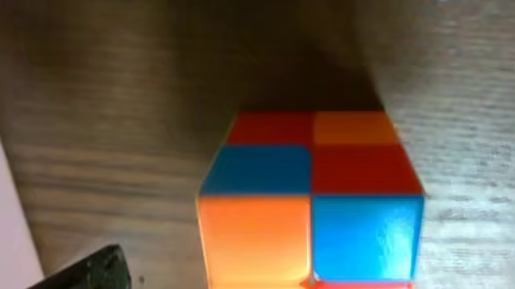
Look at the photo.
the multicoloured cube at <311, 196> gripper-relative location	0.0 centimeters left; 2.3 centimeters up; 0.2 centimeters back
